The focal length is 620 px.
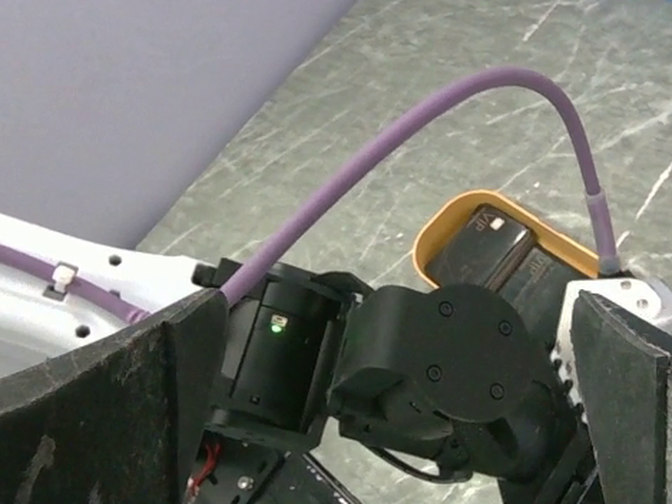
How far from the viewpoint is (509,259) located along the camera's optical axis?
53.1 cm

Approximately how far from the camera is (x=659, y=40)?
1.937ft

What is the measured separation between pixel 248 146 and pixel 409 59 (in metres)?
0.230

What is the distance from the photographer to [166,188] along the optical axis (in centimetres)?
82.1

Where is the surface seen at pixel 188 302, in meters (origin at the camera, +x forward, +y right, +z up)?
(0.141, -0.031, -0.011)

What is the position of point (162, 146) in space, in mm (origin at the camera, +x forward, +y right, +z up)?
(793, -209, 130)

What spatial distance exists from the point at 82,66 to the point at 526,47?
1.584 feet

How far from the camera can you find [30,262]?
0.278 meters

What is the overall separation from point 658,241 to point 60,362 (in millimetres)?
500

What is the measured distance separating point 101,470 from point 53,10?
67.1 cm

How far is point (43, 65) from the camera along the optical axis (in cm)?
67.3

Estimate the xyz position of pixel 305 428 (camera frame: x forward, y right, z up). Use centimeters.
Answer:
(29.5, -1.3, -8.2)

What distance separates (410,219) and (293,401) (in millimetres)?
366

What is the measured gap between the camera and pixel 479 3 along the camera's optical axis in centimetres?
74.0

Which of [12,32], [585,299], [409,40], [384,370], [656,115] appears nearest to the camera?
[585,299]

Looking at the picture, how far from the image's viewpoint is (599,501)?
32.9 centimetres

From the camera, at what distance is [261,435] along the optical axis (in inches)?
11.36

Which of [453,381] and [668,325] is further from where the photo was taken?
[668,325]

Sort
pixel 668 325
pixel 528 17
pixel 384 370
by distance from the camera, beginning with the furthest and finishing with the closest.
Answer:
pixel 528 17
pixel 668 325
pixel 384 370

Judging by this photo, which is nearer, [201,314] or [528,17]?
[201,314]

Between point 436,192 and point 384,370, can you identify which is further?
point 436,192

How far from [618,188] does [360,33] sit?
1.403ft

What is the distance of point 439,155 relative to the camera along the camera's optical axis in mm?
653
